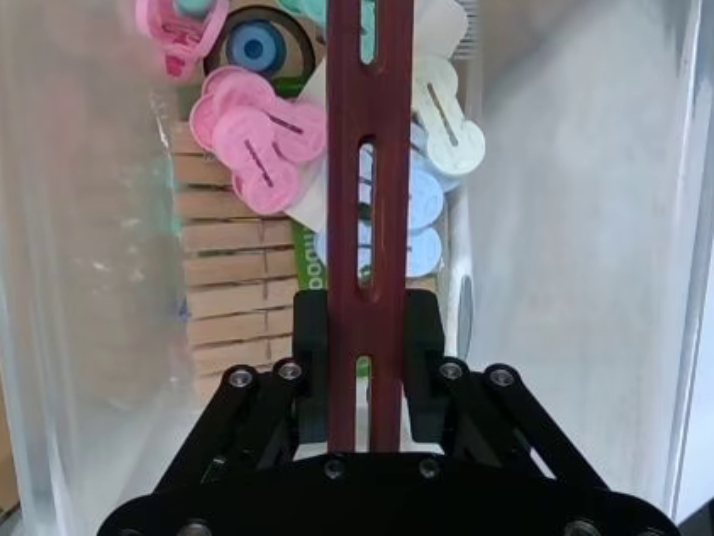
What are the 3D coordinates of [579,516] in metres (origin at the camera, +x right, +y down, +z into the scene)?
(0.037, 0.041, 0.115)

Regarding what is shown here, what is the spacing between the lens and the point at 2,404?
0.410m

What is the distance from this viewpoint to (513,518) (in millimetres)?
114

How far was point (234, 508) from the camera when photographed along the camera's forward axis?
4.54 inches

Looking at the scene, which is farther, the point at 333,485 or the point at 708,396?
the point at 708,396

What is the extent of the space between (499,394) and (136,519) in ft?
0.266

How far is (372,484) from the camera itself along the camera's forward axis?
120mm

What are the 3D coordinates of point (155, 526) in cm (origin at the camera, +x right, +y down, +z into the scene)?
(-3.4, 4.3, 11.1)

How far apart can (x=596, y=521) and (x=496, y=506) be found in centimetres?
1.6

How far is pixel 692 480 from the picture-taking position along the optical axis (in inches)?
18.25

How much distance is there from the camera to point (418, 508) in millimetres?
116

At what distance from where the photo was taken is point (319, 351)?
15.9 cm

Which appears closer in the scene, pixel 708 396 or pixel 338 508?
pixel 338 508

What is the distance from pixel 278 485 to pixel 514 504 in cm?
4.1

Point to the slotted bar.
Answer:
(372,90)

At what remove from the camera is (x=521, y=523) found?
0.371 feet
